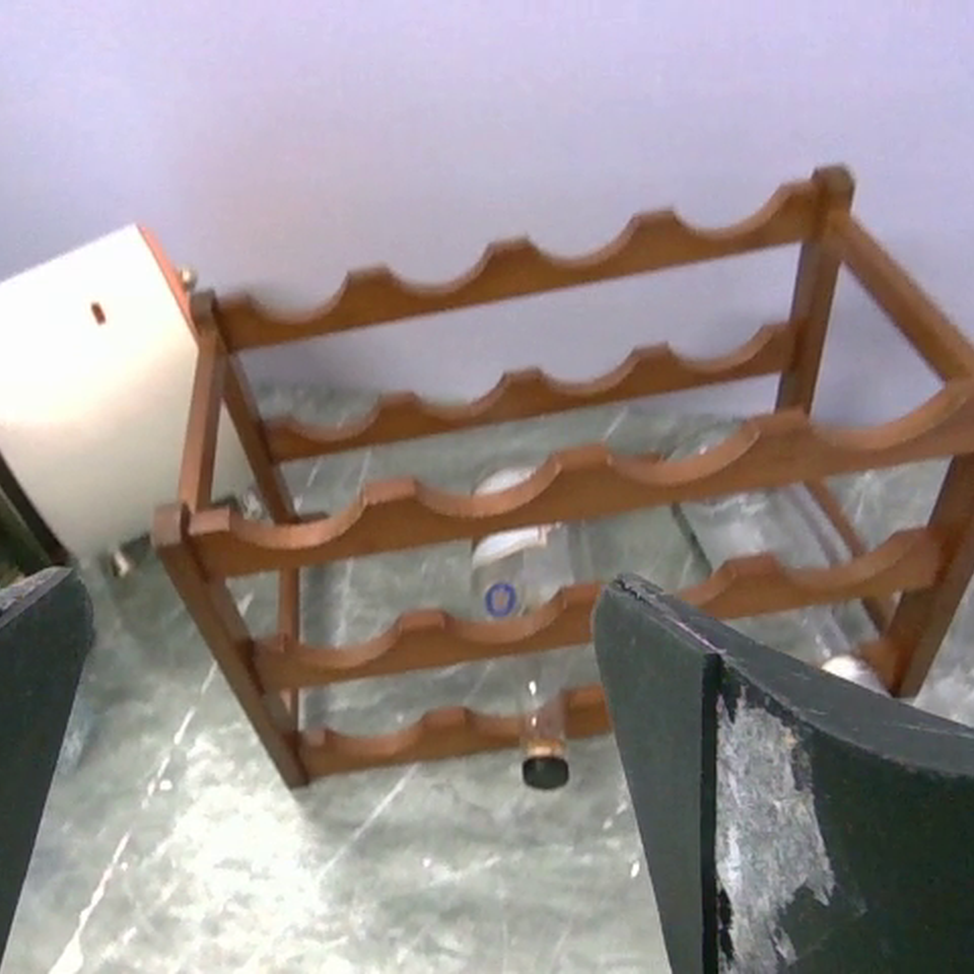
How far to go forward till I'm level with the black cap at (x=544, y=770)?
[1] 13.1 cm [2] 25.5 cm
1
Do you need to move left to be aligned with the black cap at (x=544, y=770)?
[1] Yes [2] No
2
